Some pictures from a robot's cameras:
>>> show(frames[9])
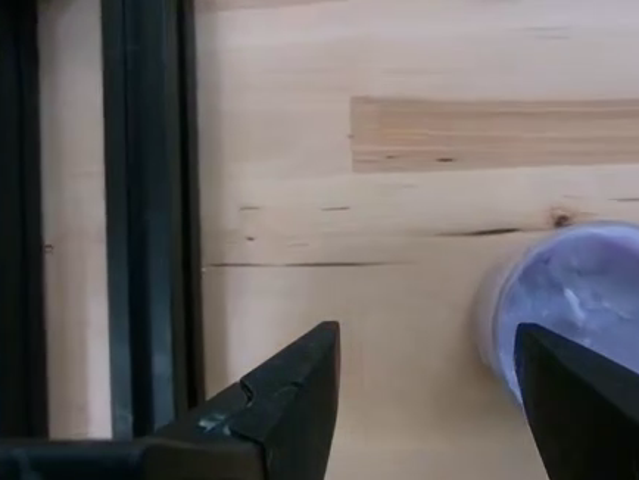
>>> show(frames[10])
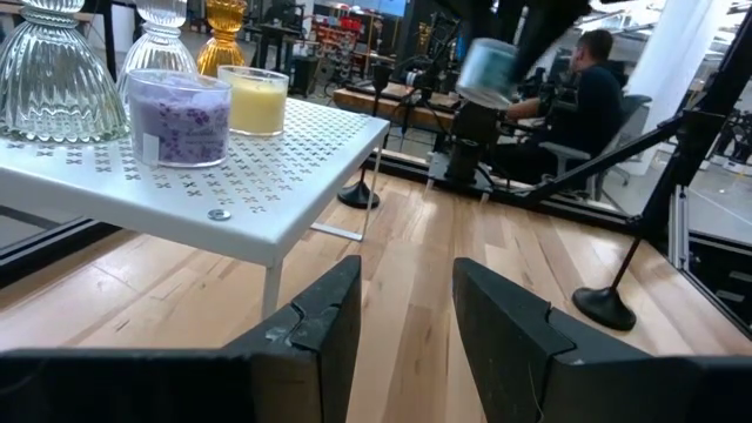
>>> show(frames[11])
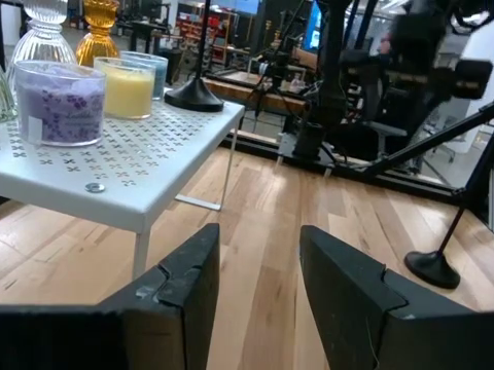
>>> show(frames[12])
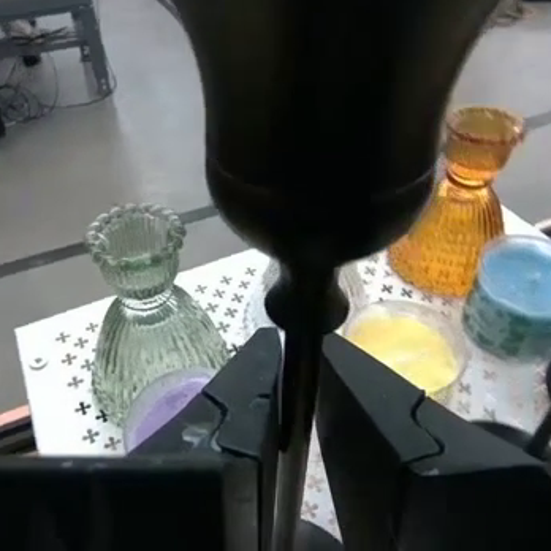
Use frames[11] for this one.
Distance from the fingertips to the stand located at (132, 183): 10.5 centimeters.
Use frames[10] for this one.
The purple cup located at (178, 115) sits 17.0 centimeters from the gripper's fingertips.
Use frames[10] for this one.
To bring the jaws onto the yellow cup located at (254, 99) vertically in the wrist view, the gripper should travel 3.9 centimeters up.
